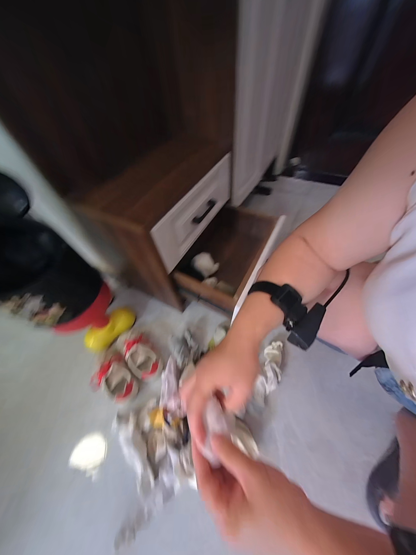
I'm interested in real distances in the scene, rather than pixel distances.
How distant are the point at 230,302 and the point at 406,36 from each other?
4.880ft

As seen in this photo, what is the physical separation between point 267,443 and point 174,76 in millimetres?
947

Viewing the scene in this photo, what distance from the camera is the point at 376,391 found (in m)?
0.539

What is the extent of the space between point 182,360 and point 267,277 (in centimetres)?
44.0

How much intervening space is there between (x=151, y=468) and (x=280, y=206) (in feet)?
4.033

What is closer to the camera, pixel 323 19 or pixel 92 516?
pixel 92 516

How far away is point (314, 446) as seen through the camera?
0.499m

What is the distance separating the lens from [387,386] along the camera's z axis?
0.315 m

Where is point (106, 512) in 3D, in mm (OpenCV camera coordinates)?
(-258, 600, 465)

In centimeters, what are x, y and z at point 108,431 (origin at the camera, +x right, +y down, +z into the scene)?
(-32.3, 50.1, 59.3)

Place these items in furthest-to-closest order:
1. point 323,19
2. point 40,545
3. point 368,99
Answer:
point 368,99
point 323,19
point 40,545

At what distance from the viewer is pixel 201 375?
0.228 m

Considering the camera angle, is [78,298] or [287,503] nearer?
[287,503]

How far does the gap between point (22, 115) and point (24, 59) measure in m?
0.134

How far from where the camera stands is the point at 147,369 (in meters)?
0.601

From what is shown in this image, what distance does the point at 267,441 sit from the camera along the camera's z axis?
1.644ft

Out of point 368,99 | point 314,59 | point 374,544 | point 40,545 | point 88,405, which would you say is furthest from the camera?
point 368,99

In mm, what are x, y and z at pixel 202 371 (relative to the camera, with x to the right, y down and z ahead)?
(-7, 118, 230)

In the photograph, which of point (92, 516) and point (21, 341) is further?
point (21, 341)

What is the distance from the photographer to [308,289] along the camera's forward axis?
269 mm

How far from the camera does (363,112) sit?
3.454 feet

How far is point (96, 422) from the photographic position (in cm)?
61.0

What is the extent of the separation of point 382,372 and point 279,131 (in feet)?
4.392
